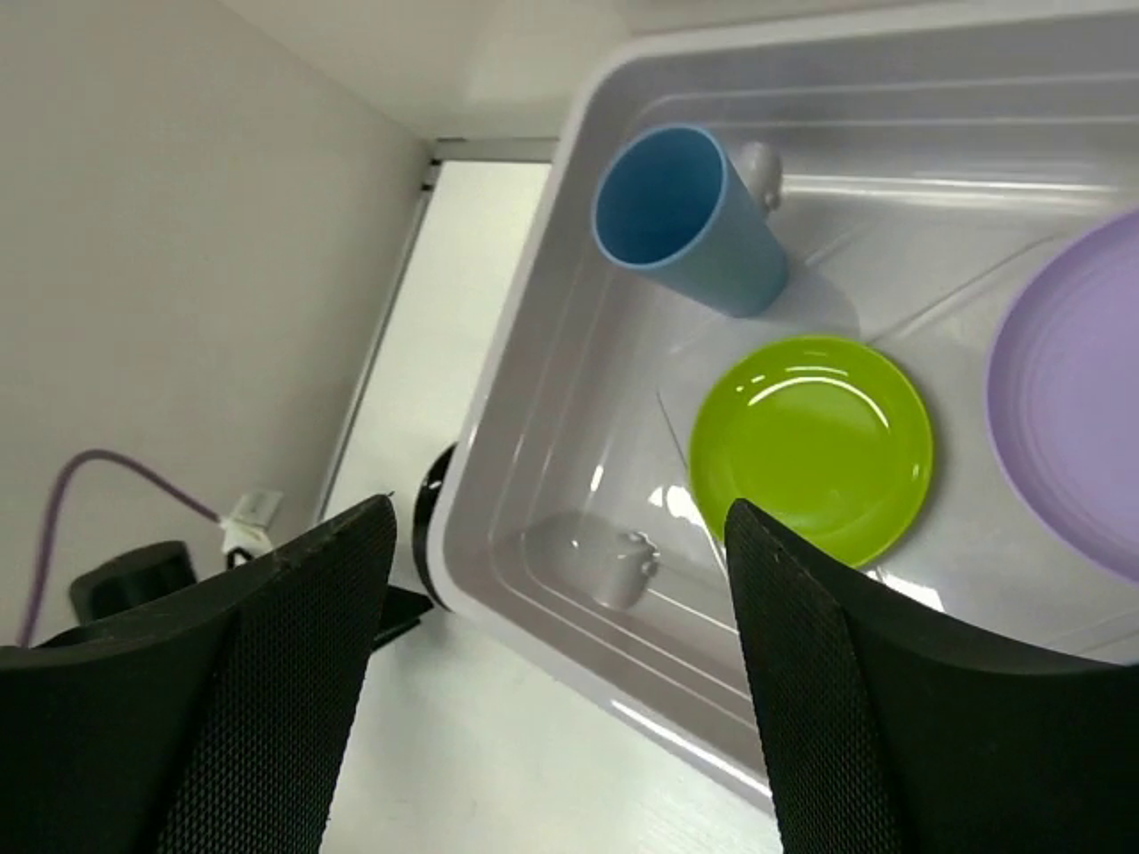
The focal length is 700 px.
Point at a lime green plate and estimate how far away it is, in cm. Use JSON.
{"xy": [814, 445], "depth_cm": 43.6}
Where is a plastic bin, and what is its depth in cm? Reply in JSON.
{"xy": [534, 410], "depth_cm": 49.4}
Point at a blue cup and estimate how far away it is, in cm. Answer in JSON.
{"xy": [686, 214], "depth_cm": 44.8}
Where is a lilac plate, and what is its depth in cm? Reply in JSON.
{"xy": [1086, 392], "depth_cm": 35.0}
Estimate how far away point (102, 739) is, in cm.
6.0
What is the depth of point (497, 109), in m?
0.64
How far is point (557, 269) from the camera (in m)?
0.48
